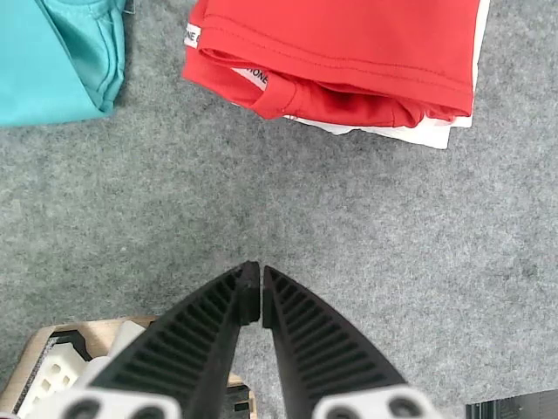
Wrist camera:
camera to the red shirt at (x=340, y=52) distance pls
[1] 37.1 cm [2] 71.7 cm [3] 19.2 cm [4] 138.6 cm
[3]

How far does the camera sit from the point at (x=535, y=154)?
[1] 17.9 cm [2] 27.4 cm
[2]

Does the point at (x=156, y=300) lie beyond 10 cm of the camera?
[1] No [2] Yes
[2]

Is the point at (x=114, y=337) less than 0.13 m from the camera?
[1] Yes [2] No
[2]

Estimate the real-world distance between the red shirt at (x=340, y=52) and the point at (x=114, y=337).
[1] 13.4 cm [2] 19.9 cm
[2]

